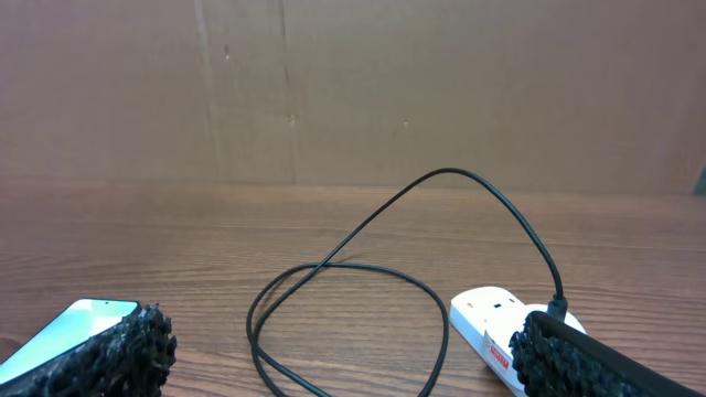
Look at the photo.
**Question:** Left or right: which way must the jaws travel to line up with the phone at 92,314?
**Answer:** Left.

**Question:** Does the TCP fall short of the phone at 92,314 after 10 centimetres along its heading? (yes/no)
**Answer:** Yes.

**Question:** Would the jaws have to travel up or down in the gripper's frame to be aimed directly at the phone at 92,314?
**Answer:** Down.

